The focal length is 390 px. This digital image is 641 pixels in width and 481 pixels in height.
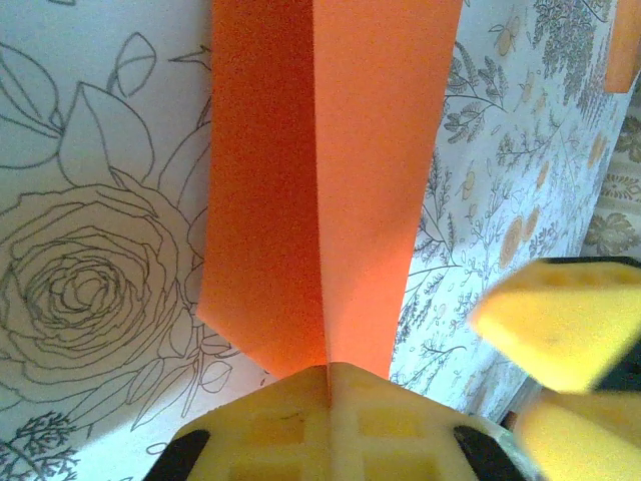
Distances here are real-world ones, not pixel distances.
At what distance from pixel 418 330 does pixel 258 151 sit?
140 millimetres

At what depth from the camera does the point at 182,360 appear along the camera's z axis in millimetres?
91

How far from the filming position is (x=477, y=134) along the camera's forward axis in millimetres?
174

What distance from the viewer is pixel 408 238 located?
14.7 cm

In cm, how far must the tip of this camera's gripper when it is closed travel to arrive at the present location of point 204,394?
3.3

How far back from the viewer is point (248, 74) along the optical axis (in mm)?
76

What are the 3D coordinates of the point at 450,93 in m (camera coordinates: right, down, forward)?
(0.047, -0.055, 0.145)

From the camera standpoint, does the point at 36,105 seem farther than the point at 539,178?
No

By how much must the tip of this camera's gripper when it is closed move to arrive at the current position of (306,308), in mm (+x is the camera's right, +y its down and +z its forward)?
(-6, -18, 1)

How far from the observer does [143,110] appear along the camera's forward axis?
68 mm

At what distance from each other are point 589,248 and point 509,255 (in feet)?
1.34

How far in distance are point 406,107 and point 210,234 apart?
76 mm

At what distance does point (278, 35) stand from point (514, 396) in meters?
0.54

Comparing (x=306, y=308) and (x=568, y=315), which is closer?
(x=306, y=308)

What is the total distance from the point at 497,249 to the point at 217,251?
0.21 meters

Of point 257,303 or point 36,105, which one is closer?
point 36,105

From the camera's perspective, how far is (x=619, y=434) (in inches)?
3.20

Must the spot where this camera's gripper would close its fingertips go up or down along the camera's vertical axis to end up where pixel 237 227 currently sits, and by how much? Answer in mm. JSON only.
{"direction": "up", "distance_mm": 37}

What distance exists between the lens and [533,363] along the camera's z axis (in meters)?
0.14

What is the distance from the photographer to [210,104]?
77mm

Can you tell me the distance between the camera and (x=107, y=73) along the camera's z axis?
62 millimetres

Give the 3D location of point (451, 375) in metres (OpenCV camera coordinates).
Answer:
(0.084, 0.089, 0.257)

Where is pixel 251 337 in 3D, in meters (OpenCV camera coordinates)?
(-0.018, 0.023, 0.095)

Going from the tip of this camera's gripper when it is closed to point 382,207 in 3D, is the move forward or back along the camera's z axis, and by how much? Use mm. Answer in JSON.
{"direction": "forward", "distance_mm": 34}

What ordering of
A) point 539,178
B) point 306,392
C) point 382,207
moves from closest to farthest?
point 306,392
point 382,207
point 539,178

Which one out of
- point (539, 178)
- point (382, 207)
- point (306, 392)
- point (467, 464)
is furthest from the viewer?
point (539, 178)
